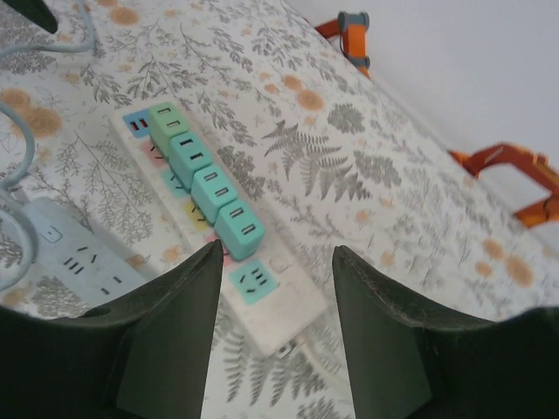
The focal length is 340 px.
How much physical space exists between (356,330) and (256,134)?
0.37 metres

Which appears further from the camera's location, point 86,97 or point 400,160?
point 400,160

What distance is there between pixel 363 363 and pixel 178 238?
28.4 centimetres

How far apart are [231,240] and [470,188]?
0.38 meters

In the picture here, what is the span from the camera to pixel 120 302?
8.4 centimetres

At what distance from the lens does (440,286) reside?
398 millimetres

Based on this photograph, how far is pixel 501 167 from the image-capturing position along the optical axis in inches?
19.68

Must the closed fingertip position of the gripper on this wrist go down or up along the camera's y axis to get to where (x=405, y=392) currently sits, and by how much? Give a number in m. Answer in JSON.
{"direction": "down", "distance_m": 0.017}

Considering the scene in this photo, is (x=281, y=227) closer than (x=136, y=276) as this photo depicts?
No

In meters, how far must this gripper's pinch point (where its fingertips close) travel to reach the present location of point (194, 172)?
0.18

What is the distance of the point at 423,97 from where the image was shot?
54.1cm

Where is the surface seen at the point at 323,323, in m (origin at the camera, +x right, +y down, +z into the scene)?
(0.042, 0.116, 0.343)

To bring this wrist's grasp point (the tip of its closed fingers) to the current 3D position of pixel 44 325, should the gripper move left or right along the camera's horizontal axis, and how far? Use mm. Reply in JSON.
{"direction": "left", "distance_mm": 27}

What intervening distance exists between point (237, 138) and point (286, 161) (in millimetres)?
68

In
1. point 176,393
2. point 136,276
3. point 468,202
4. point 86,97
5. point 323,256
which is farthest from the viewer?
point 468,202

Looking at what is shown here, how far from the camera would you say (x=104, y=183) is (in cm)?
35.9

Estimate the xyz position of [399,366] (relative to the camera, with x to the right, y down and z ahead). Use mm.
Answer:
(23, 31, 66)

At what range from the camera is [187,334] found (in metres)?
0.10

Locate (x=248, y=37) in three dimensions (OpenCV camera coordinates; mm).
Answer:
(-51, -267, 536)

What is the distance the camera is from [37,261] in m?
0.31

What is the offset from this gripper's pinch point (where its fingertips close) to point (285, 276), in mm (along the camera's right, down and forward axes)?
(5, 45, 176)

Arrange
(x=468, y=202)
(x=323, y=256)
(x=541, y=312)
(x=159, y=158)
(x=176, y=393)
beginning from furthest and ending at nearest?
(x=468, y=202) → (x=323, y=256) → (x=159, y=158) → (x=176, y=393) → (x=541, y=312)

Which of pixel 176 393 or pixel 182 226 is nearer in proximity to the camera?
pixel 176 393

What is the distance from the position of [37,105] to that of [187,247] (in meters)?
0.24

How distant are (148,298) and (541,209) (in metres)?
0.57

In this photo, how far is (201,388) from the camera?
112 millimetres

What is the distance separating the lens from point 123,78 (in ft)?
1.43
